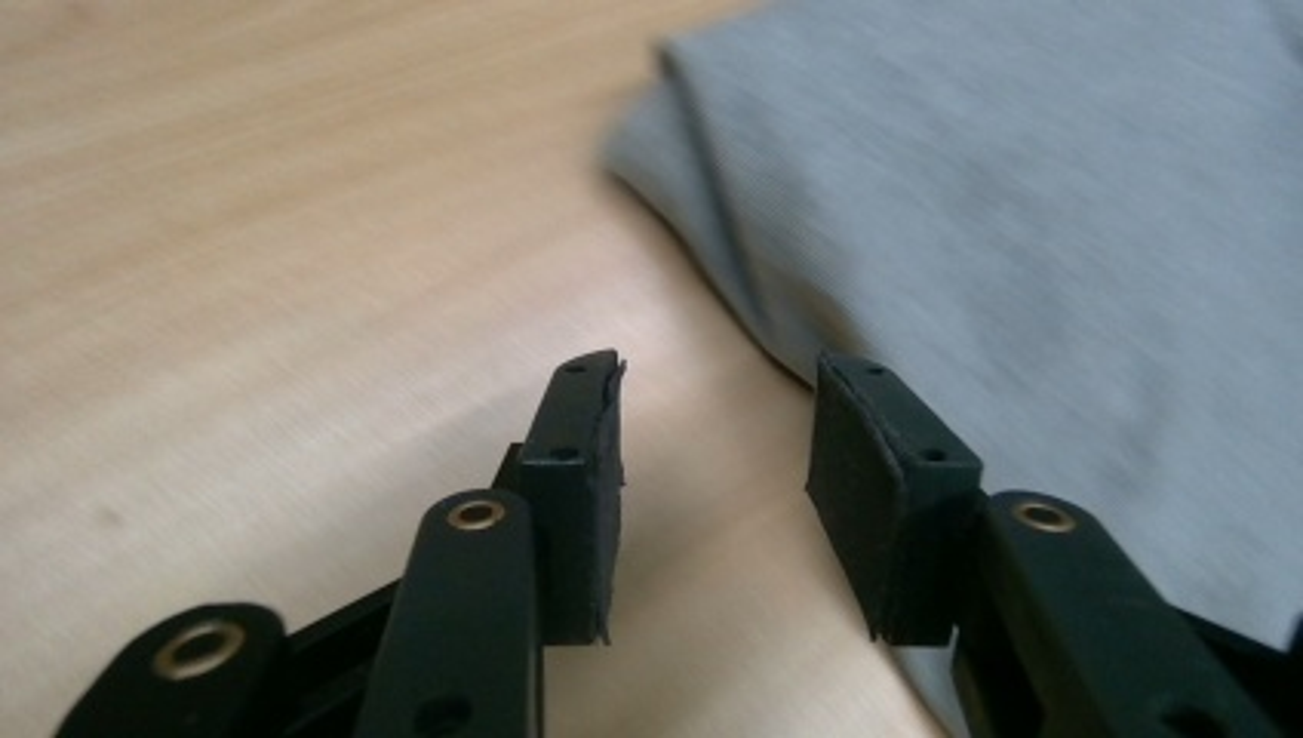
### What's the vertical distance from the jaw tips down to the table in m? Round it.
The drop is 0.02 metres.

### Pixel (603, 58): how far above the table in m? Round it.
It's 0.00 metres up.

